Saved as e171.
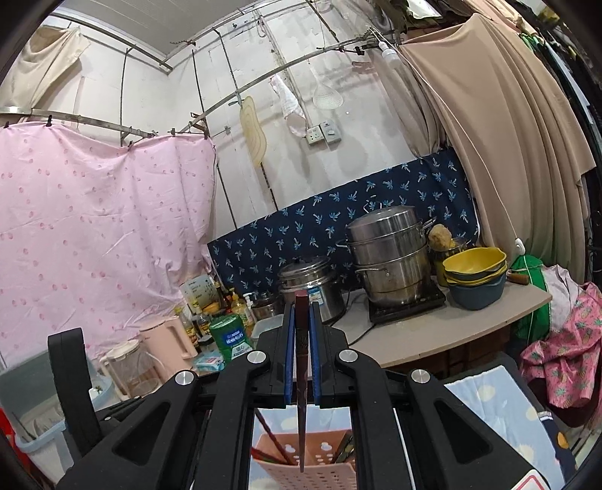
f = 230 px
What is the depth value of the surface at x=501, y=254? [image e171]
About 55.4 cm
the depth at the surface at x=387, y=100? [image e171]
About 103.5 cm
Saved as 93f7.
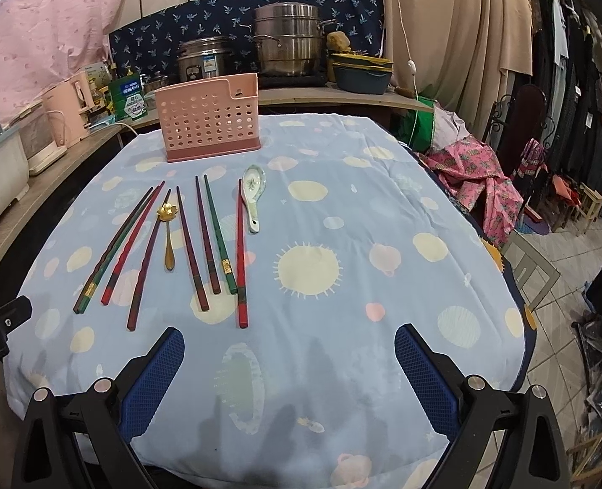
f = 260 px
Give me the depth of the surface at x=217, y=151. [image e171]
About 130.5 cm
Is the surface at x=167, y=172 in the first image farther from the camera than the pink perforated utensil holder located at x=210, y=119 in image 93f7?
Yes
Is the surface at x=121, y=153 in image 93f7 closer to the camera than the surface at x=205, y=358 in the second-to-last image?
Yes
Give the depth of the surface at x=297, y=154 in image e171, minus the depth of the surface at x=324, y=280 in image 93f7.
96.3 cm
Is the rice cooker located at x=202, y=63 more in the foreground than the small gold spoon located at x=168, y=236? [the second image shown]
No
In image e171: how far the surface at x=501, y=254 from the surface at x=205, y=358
About 115.4 cm
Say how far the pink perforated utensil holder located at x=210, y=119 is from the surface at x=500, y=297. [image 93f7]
About 50.3 cm
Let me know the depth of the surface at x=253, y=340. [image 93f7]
About 19.7 cm
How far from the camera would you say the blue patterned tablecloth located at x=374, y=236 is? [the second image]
About 28.8 cm
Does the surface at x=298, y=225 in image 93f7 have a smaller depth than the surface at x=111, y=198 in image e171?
Yes
